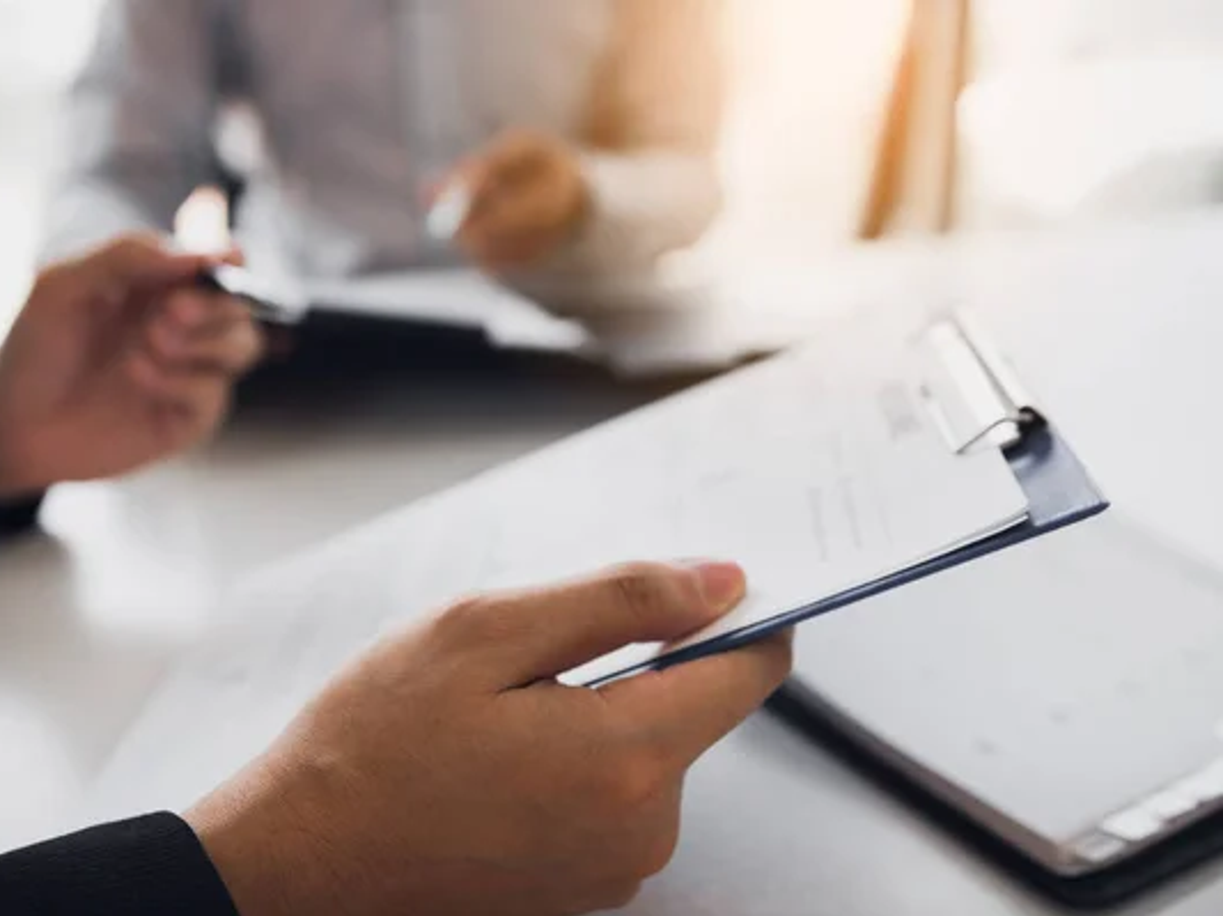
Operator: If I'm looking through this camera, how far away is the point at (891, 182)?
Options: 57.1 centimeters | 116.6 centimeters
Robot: 116.6 centimeters
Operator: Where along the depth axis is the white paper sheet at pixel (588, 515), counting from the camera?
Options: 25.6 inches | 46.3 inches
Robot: 25.6 inches
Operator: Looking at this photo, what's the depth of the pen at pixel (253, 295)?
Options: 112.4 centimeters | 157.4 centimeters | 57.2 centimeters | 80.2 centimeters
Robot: 80.2 centimeters
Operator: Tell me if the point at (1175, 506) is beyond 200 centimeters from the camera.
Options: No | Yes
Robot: No
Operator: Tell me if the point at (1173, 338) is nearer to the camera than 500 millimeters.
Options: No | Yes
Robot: No
